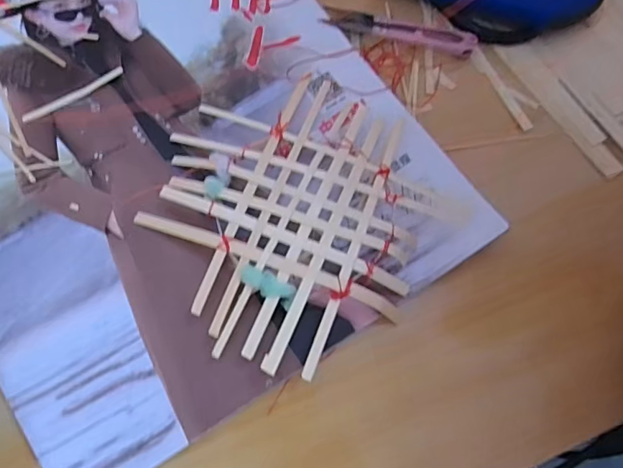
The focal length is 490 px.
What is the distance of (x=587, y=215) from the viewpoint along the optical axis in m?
0.321

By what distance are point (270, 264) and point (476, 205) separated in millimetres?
127

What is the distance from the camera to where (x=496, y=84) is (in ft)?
1.140

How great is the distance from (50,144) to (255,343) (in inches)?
6.91

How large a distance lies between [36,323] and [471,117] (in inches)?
11.68

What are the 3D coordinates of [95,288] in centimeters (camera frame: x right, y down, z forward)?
(-12.3, 3.1, 26.3)

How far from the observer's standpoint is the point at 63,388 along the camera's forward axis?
0.239 metres

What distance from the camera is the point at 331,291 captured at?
10.33 inches

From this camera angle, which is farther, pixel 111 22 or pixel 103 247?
pixel 111 22

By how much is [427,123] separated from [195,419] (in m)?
0.233

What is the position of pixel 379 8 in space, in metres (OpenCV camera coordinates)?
(0.043, -0.151, 0.356)

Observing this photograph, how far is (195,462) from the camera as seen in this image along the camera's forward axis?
0.788 feet

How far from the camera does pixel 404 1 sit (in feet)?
1.179

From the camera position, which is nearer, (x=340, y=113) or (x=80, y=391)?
(x=80, y=391)

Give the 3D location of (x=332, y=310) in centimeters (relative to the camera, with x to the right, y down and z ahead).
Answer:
(1.0, 4.2, 26.1)

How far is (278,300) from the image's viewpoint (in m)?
0.259

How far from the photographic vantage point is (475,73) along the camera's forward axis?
348mm

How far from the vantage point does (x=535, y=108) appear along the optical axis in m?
0.343

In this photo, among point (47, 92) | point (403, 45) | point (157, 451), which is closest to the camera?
point (157, 451)

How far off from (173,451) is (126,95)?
0.216 meters

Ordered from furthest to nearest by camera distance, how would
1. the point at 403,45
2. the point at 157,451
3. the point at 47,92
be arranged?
the point at 403,45 > the point at 47,92 > the point at 157,451

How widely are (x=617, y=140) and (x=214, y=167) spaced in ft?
0.835
